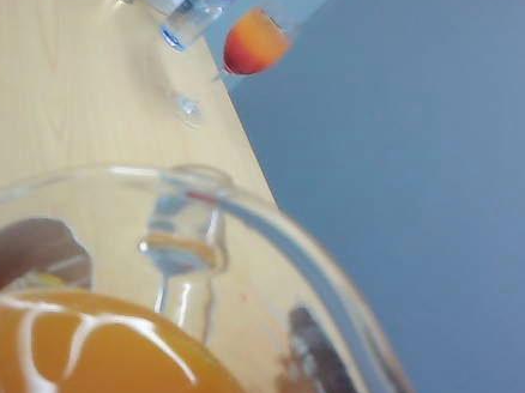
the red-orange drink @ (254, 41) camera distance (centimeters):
72.9
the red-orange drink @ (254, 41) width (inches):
3.6
